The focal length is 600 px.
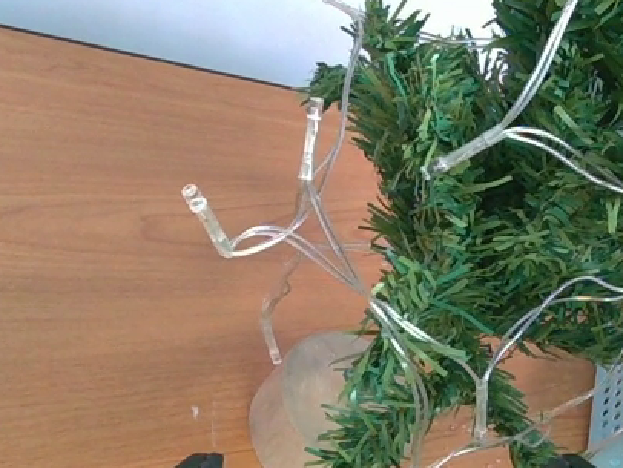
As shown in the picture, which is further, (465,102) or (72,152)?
(72,152)

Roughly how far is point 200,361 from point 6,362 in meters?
0.106

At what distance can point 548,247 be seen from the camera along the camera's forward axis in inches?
8.62

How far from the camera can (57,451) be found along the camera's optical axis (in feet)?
1.028

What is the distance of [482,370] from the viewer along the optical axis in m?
0.201

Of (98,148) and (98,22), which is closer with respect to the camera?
(98,148)

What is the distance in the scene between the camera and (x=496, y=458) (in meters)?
0.439

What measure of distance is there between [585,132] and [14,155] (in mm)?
379

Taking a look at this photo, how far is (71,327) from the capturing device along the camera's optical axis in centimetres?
36.3

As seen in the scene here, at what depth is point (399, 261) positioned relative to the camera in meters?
0.179

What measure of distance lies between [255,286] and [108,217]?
11.1cm

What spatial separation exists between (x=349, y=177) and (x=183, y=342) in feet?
0.871

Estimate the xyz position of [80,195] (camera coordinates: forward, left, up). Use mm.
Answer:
(430, 156, 25)

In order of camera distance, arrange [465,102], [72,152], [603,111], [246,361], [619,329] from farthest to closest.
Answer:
1. [72,152]
2. [246,361]
3. [619,329]
4. [603,111]
5. [465,102]

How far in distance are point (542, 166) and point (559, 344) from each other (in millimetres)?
132

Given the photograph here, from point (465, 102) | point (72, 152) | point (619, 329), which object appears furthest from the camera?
point (72, 152)

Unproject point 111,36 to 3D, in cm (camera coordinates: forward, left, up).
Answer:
(57.3, 17.9, 17.7)

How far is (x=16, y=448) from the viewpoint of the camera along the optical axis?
307mm

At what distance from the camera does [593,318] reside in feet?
0.804

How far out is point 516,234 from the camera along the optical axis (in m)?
0.213

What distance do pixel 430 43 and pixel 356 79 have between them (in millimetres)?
29

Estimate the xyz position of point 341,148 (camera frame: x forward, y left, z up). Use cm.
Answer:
(61.8, -3.2, 8.7)
